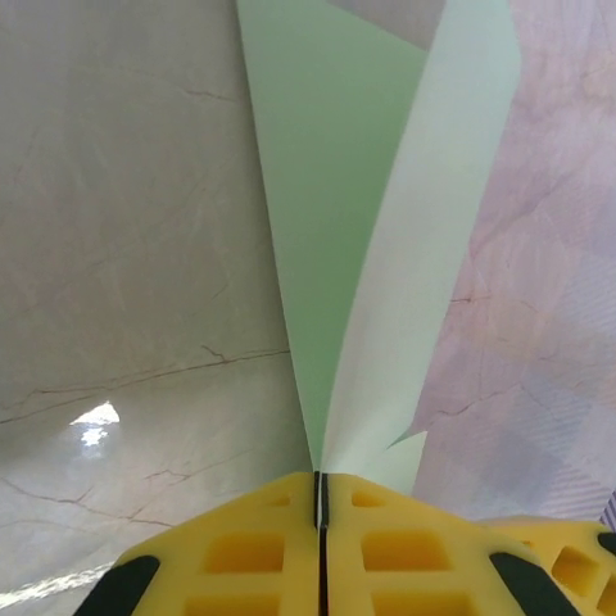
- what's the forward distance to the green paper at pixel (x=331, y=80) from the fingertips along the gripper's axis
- 4.3 cm.
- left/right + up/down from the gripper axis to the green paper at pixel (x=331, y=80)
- Right: 0.2 cm and up: 7.0 cm.
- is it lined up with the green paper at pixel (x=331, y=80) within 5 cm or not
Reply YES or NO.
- NO.
